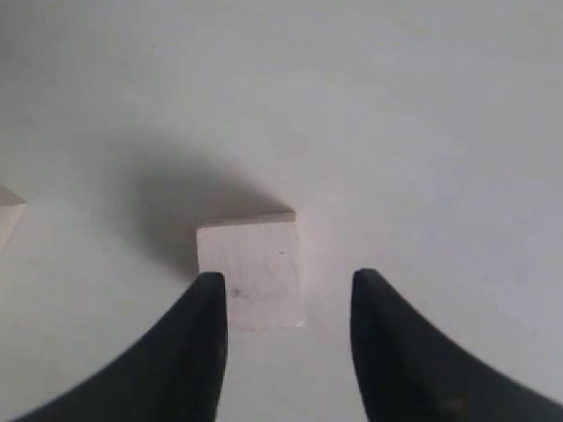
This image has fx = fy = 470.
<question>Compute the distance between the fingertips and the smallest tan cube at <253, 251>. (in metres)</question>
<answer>0.059</answer>
